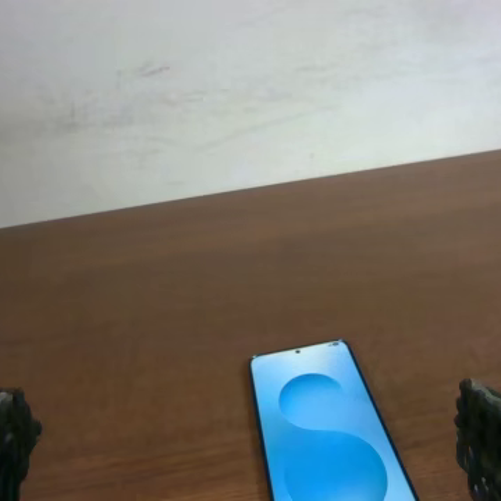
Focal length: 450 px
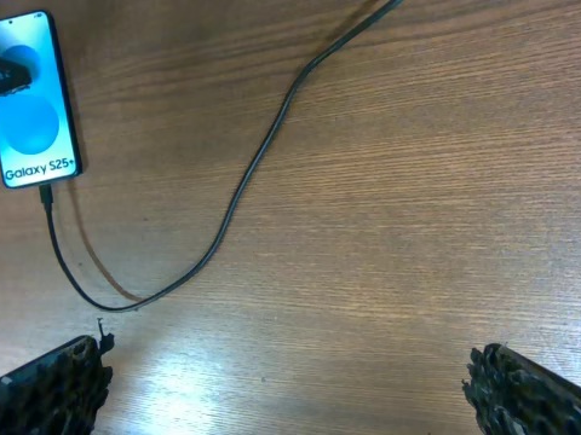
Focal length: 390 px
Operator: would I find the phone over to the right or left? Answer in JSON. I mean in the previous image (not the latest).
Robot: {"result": "right"}
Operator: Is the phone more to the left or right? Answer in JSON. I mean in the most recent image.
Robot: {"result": "left"}
